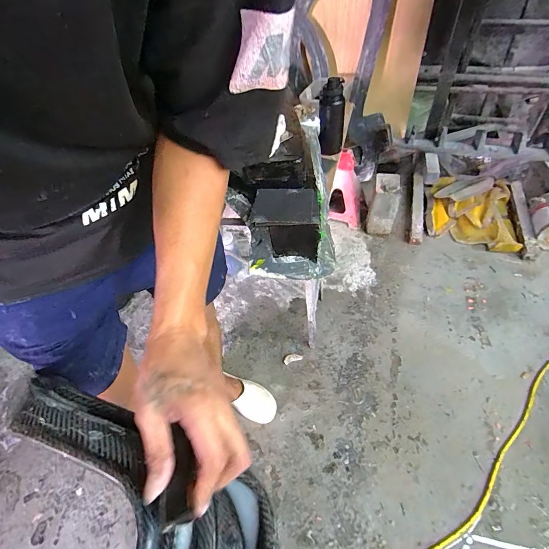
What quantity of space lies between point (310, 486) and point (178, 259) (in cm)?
91.1

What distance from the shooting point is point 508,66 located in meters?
1.870

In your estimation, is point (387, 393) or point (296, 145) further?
point (387, 393)

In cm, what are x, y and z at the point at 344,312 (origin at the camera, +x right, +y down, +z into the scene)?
(27.7, 15.0, 134.0)

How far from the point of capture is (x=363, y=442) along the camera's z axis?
1028 mm

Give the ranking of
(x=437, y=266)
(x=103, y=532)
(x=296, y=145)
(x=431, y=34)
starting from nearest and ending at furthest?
(x=296, y=145) < (x=103, y=532) < (x=437, y=266) < (x=431, y=34)

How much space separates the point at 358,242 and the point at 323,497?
105.8 centimetres

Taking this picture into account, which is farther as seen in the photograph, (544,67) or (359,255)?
(544,67)

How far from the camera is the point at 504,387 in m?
1.104

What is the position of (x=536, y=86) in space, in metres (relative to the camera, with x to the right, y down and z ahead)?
(1.340, -0.961, 1.764)

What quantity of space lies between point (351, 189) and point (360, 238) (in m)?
0.241

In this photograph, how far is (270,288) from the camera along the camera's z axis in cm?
143.6

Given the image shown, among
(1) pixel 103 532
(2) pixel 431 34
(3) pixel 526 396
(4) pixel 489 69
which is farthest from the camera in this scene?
(4) pixel 489 69

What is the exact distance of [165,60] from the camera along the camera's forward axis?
260mm

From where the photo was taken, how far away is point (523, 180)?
170.2 centimetres

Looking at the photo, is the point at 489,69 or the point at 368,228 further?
the point at 489,69

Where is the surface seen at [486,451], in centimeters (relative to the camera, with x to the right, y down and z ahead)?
(62.1, 51.9, 99.3)

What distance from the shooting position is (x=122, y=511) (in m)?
0.945

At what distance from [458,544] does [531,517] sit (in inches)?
8.45

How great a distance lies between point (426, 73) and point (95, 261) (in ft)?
6.666

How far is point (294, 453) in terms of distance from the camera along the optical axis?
40.27 inches

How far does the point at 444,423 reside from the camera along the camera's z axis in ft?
3.427

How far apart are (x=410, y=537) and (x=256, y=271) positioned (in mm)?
814
